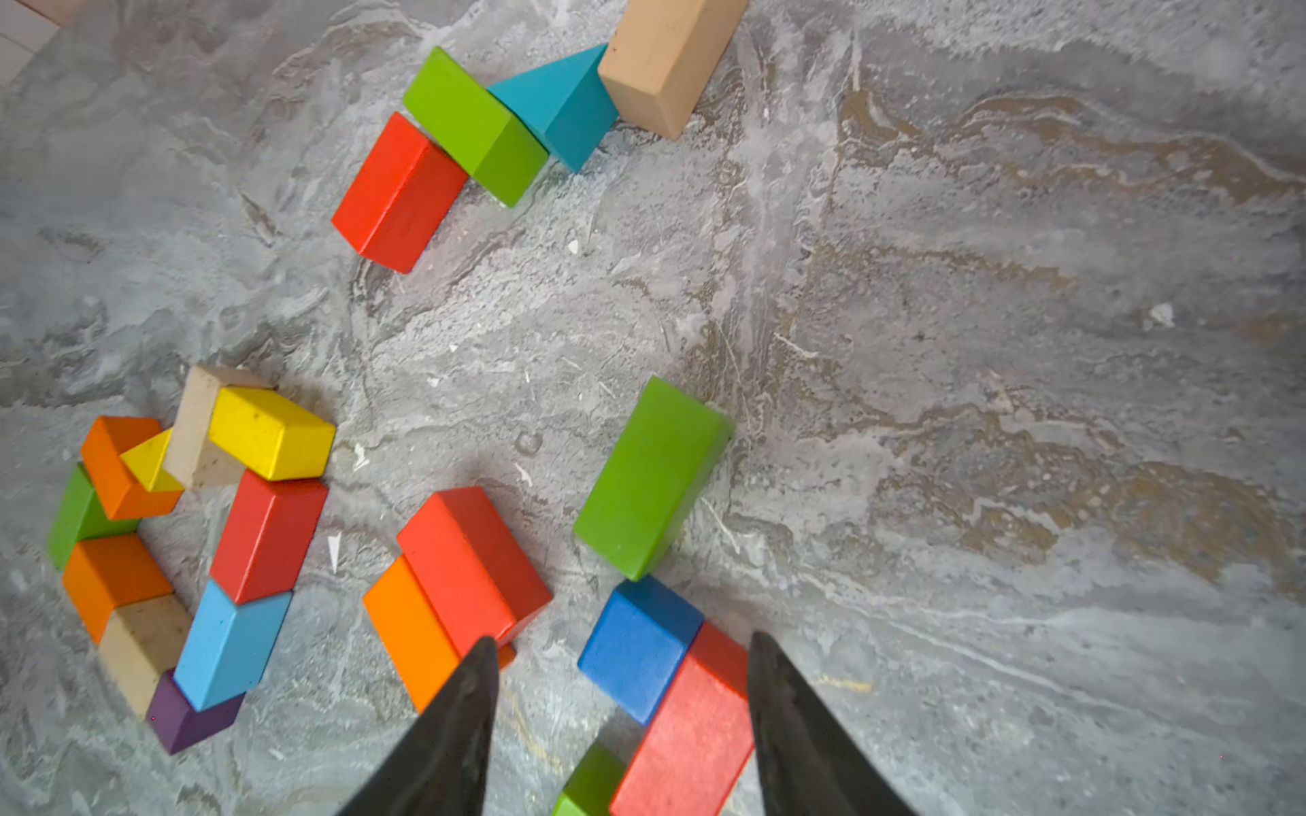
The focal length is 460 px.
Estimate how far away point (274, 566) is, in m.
0.239
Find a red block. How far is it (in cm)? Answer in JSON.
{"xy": [405, 188], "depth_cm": 21.0}
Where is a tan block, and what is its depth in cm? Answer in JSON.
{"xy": [668, 43], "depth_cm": 16.4}
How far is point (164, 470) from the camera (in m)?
0.264
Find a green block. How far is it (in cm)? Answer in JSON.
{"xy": [673, 440], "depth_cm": 15.5}
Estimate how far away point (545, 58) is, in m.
0.220
